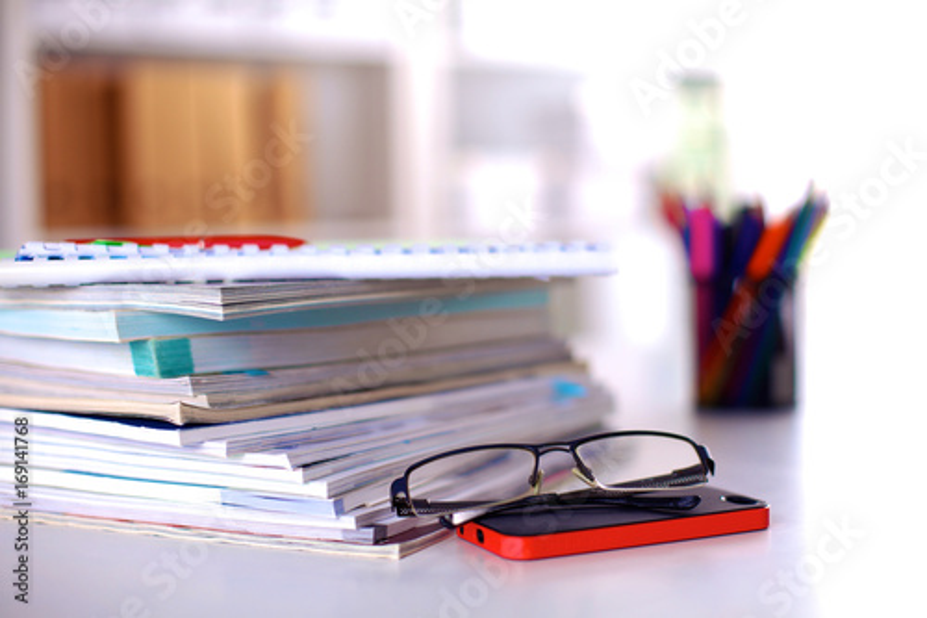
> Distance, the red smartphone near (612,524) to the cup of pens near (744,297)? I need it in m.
Best guess: 0.386m.
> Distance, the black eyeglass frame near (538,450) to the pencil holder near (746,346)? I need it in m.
Best guess: 0.371m.
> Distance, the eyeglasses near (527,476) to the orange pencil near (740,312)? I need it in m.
Best guess: 0.335m.
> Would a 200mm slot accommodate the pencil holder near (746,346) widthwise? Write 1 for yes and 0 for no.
1
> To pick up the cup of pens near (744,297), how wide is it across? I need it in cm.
Maybe 7.0cm.
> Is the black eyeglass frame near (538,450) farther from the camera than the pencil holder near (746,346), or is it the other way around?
The pencil holder lies farther out.
